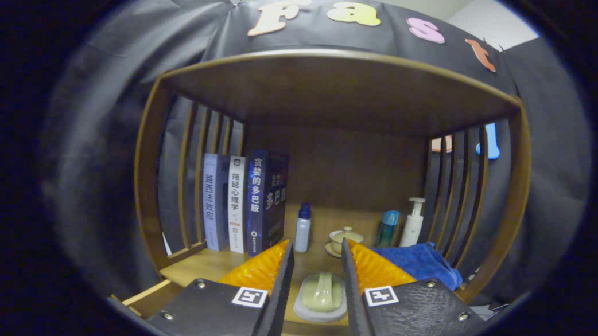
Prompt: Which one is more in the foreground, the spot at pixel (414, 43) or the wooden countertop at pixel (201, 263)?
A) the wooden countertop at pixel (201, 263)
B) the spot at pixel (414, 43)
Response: A) the wooden countertop at pixel (201, 263)

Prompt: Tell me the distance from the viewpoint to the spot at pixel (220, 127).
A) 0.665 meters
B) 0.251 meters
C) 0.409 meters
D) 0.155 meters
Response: C) 0.409 meters

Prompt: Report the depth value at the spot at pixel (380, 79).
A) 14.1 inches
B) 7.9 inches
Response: B) 7.9 inches

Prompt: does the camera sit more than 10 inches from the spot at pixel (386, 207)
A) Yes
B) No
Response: A) Yes

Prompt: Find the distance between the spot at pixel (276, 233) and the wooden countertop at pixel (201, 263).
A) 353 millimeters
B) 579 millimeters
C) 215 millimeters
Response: C) 215 millimeters

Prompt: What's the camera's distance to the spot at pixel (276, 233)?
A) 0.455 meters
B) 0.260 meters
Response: A) 0.455 meters

